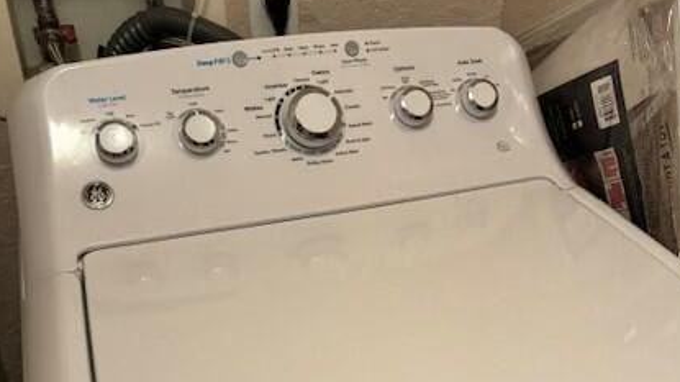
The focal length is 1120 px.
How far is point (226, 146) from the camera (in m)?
1.315
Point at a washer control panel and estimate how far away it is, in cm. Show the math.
Pixel: (266, 131)
Edge pixels: (15, 166), (531, 97)
Span in the image = sqrt((531 - 15)**2 + (166 - 97)**2) = 521 px
Physical span ~ 61.9 cm
Depth = focal length * physical span / span in the image = 1120 * 61.9 / 521 = 133.1 cm
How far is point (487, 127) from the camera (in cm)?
141.3
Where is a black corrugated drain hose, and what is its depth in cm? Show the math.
Pixel: (164, 30)
Edge pixels: (100, 50), (236, 33)
Span in the image = sqrt((236 - 100)**2 + (50 - 33)**2) = 137 px
Physical span ~ 18.1 cm
Depth = focal length * physical span / span in the image = 1120 * 18.1 / 137 = 148.0 cm
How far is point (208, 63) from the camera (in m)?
1.321
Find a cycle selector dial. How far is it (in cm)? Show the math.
Pixel: (312, 120)
Edge pixels: (297, 90), (326, 150)
Span in the image = sqrt((326 - 297)**2 + (150 - 90)**2) = 67 px
Physical span ~ 7.9 cm
Depth = focal length * physical span / span in the image = 1120 * 7.9 / 67 = 132.1 cm
